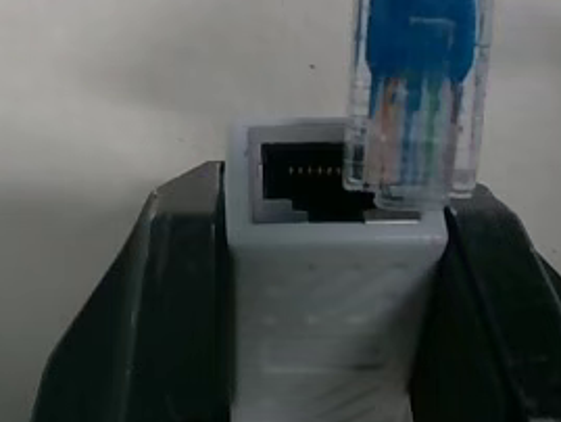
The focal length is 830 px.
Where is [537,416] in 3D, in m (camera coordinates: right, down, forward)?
(0.019, 0.015, 0.063)

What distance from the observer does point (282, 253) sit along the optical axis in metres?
0.076

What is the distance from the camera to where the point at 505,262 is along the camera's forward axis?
74 millimetres

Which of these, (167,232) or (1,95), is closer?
(167,232)

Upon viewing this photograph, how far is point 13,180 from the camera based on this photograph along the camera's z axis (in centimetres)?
11.1

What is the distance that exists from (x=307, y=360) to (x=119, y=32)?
64 mm

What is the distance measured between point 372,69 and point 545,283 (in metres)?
0.024

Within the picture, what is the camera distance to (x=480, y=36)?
69 millimetres

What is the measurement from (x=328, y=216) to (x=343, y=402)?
2.3 centimetres

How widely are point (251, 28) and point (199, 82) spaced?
1.3 cm

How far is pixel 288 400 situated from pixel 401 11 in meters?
0.043

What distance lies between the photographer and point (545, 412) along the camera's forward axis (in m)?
0.064

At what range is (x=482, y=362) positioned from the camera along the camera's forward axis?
0.068m

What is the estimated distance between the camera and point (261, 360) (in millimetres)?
85

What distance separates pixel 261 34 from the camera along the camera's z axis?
12.7cm

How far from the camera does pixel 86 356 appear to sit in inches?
2.63

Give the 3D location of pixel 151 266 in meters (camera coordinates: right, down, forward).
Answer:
(-0.011, 0.005, 0.072)

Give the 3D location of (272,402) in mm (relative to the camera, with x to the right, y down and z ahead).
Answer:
(-1, 20, 90)
